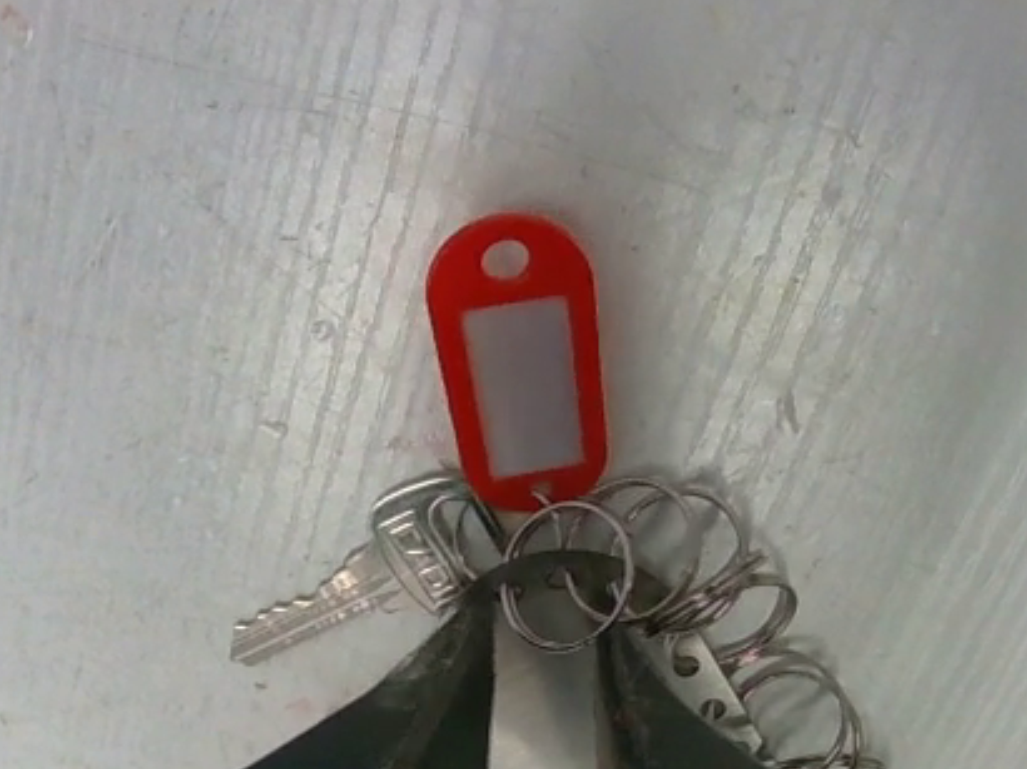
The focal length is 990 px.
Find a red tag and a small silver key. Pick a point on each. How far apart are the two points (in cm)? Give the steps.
Red tag: at (509, 279), depth ≈ 13.6 cm
Small silver key: at (414, 559), depth ≈ 15.8 cm
Difference in the image plane ≈ 4.3 cm
Depth difference = 15.8 - 13.6 = 2.2 cm
Straight-line distance = √(difference in the image plane² + depth difference²) = √(4.3² + 2.2²) = 4.8 cm
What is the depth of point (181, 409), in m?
0.15
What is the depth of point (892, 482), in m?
0.15
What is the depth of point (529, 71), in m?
0.13
